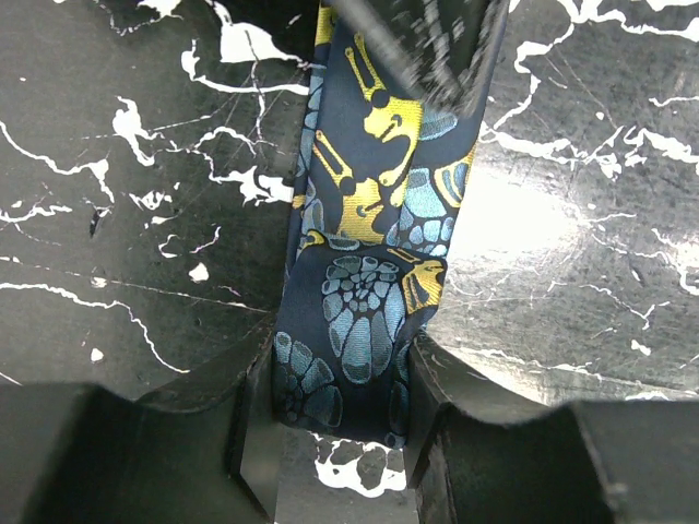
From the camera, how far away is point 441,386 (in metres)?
0.082

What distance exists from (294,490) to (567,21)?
6.55 inches

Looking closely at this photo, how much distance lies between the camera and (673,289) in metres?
0.158

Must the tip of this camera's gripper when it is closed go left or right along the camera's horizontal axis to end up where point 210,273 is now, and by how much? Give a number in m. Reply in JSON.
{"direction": "left", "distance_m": 0.048}

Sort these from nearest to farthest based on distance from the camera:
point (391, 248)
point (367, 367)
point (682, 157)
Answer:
point (367, 367) → point (391, 248) → point (682, 157)

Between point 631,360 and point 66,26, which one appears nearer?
point 66,26

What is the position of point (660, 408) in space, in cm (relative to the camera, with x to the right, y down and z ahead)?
(2.5, 1.1, 3.4)

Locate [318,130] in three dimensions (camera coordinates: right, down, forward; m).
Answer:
(-0.011, -0.044, 0.138)

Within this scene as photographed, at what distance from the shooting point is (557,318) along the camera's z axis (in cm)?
15.7

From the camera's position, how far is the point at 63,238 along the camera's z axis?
0.486 ft

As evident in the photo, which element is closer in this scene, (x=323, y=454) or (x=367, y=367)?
(x=367, y=367)

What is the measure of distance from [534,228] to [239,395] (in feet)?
0.397

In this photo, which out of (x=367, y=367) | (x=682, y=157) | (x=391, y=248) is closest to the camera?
(x=367, y=367)

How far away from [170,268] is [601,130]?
160 mm

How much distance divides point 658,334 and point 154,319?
0.614ft

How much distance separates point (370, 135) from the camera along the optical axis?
0.448 ft

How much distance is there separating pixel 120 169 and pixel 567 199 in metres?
0.158

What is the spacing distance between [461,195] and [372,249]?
1.52 inches

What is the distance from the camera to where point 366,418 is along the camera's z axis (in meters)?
0.102

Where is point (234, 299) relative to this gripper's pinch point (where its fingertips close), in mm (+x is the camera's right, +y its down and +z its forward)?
(-40, -7, 3)

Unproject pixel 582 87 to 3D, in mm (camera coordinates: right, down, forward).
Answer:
(81, -63, 148)

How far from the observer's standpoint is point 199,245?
0.491ft

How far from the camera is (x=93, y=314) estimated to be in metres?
0.151

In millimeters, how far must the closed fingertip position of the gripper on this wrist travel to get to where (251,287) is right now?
36

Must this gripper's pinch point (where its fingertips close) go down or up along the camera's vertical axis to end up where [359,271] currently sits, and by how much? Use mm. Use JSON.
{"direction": "up", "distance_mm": 18}

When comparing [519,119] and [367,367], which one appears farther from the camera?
[519,119]

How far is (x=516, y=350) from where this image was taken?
15.8 cm
